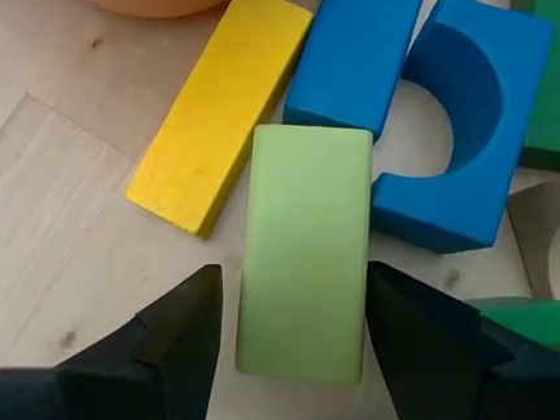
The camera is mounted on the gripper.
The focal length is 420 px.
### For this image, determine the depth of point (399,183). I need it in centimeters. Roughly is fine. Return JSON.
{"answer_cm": 10}

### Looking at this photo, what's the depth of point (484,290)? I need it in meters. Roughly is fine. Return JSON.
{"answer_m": 0.13}

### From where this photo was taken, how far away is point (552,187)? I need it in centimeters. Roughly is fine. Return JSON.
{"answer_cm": 11}

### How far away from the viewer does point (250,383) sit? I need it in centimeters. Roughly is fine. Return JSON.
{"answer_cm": 12}

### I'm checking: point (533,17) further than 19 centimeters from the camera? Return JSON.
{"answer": false}

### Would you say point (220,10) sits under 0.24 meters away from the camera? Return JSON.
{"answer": true}

